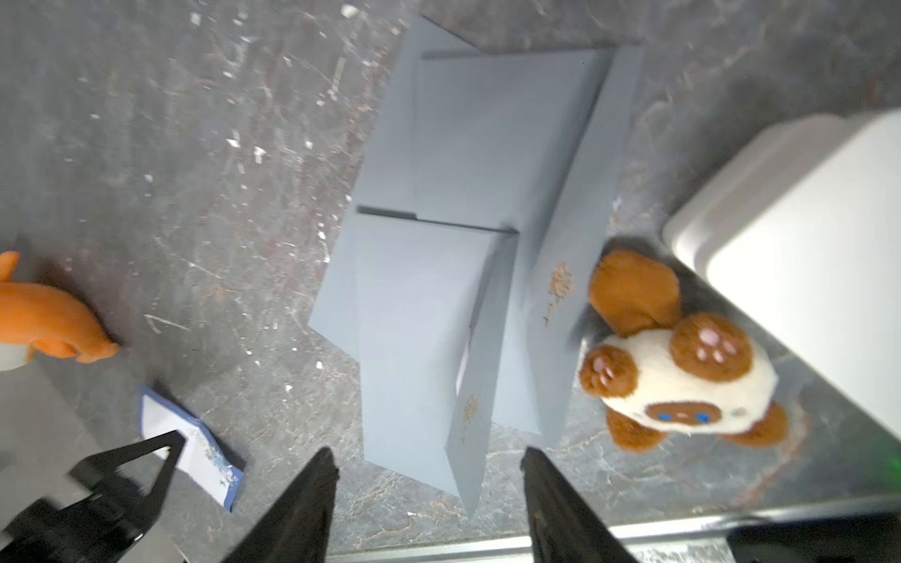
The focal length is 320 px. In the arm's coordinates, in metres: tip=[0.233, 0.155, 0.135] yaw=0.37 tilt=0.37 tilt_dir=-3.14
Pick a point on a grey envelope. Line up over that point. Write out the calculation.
Grey envelope: at (463, 145)
Spot straight below the gripper: (500, 306)
Error right in the image ≈ -0.029 m
Error up in the image ≈ 0.089 m
Image right, in the arm's axes = (cos(yaw), sin(yaw)) = (cos(0.37), sin(0.37)) = (0.932, 0.362)
Image up, in the arm's axes = (-sin(yaw), cos(yaw)) = (-0.362, 0.932)
Move = error right * image right + error up * image up = -0.029 * (0.932, 0.362) + 0.089 * (-0.362, 0.932) = (-0.059, 0.072) m
Target = tip + move = (0.233, 0.155) + (-0.059, 0.072) = (0.174, 0.227) m
Length of the move = sqrt((-0.059)^2 + 0.072^2) = 0.093 m
Lined up to begin with (within 0.02 m)? 0.093 >= 0.02, so no
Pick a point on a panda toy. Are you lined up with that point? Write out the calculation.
Panda toy: at (682, 380)
Spot straight below the gripper: (500, 306)
Error right in the image ≈ 0.092 m
Error up in the image ≈ -0.010 m
Image right, in the arm's axes = (cos(yaw), sin(yaw)) = (cos(0.37), sin(0.37)) = (0.932, 0.362)
Image up, in the arm's axes = (-sin(yaw), cos(yaw)) = (-0.362, 0.932)
Move = error right * image right + error up * image up = 0.092 * (0.932, 0.362) + (-0.010) * (-0.362, 0.932) = (0.089, 0.024) m
Target = tip + move = (0.233, 0.155) + (0.089, 0.024) = (0.322, 0.179) m
Length of the move = sqrt(0.089^2 + 0.024^2) = 0.092 m
Lined up (within 0.02 m)? 0.092 >= 0.02, so no
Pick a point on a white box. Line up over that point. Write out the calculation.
White box: at (805, 243)
Spot straight below the gripper: (500, 306)
Error right in the image ≈ 0.111 m
Error up in the image ≈ 0.056 m
Image right, in the arm's axes = (cos(yaw), sin(yaw)) = (cos(0.37), sin(0.37)) = (0.932, 0.362)
Image up, in the arm's axes = (-sin(yaw), cos(yaw)) = (-0.362, 0.932)
Move = error right * image right + error up * image up = 0.111 * (0.932, 0.362) + 0.056 * (-0.362, 0.932) = (0.083, 0.092) m
Target = tip + move = (0.233, 0.155) + (0.083, 0.092) = (0.316, 0.247) m
Length of the move = sqrt(0.083^2 + 0.092^2) = 0.124 m
Lined up to begin with (within 0.02 m)? 0.124 >= 0.02, so no
